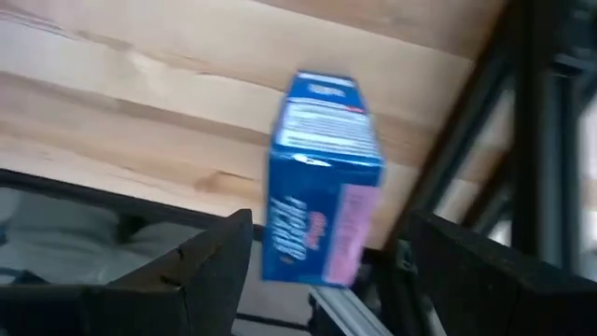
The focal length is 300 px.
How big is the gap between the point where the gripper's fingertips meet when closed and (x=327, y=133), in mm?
35

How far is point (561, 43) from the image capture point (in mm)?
138

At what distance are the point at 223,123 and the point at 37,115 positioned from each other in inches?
6.00

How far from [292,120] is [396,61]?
113mm

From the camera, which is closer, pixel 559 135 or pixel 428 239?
pixel 428 239

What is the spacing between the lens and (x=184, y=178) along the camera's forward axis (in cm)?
26.2

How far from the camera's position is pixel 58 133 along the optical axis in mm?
248

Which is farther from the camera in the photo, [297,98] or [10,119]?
[10,119]

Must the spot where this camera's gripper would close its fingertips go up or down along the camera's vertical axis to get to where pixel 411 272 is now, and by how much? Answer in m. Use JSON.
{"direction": "down", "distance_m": 0.066}

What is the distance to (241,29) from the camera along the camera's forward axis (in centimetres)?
19.7

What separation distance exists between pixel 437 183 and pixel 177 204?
0.225 metres

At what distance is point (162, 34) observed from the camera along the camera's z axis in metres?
0.202

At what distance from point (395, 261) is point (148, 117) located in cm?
23.0

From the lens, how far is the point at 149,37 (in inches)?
8.00

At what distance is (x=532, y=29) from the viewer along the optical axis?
14.9 centimetres

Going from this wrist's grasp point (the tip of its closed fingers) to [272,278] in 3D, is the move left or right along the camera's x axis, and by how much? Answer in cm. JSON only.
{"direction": "left", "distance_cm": 2.5}

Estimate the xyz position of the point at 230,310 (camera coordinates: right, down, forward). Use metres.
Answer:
(-0.020, 0.040, 0.084)

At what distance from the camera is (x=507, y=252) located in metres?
0.072

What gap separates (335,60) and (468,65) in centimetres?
8.8

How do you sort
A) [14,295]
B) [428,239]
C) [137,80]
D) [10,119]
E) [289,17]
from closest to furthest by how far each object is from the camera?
1. [14,295]
2. [428,239]
3. [289,17]
4. [137,80]
5. [10,119]

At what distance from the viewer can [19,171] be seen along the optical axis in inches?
10.74

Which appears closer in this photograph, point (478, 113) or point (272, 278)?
point (272, 278)

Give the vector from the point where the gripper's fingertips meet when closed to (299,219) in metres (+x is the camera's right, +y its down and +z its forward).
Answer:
(-0.012, 0.002, 0.010)

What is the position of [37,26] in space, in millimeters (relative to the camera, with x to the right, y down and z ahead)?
(-182, -97, 205)

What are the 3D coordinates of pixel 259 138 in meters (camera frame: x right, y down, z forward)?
(-0.035, -0.023, 0.237)

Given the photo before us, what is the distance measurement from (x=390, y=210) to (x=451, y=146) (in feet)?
0.262

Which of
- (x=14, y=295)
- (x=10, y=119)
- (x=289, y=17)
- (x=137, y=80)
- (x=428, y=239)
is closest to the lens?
(x=14, y=295)
